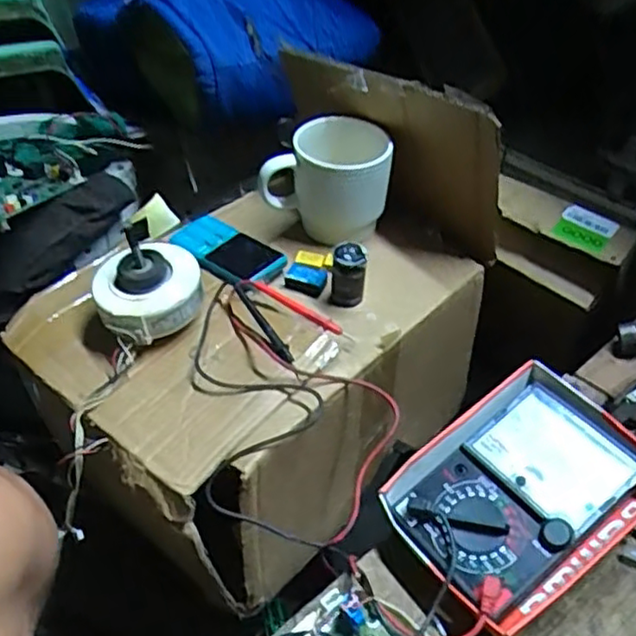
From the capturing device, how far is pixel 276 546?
21.49 inches

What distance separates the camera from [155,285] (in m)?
0.54

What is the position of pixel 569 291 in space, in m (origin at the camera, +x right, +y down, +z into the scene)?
(0.248, -0.026, 0.659)

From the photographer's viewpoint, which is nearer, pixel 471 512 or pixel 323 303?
pixel 471 512

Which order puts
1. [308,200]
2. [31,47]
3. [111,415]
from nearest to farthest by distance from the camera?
[111,415] < [308,200] < [31,47]

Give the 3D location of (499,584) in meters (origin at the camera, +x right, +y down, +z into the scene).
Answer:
(0.115, 0.168, 0.418)

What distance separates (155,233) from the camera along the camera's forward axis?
0.54 m

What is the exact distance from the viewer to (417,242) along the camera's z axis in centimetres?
66.7

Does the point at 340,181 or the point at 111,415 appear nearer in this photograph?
the point at 111,415

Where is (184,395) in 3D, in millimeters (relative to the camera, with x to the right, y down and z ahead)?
(-105, 61, 520)

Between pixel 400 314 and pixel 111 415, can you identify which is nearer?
pixel 111 415

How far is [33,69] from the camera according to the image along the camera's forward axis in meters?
0.92

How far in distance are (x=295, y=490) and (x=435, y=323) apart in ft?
0.67

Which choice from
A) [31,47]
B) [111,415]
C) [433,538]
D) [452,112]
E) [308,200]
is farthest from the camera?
[31,47]

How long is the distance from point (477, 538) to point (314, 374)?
0.17 m

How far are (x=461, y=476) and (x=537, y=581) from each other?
3.23 inches

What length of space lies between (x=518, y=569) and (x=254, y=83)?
1.840ft

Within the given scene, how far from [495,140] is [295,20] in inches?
13.25

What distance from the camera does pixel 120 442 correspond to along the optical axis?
1.615 feet

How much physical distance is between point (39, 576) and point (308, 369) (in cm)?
23.5

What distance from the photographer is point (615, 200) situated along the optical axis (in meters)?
0.67

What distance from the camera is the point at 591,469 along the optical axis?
450 millimetres

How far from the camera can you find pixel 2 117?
86.3 centimetres
